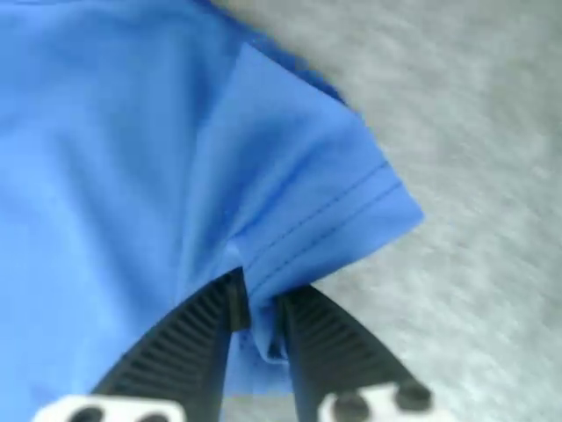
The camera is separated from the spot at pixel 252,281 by 0.125 m.
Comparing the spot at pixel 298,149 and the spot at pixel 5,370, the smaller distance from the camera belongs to the spot at pixel 298,149.
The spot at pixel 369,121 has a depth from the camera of 0.152 m.
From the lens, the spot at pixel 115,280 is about 0.156 m away.
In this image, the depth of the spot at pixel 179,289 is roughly 0.155 m.
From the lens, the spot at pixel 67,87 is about 0.145 m away.
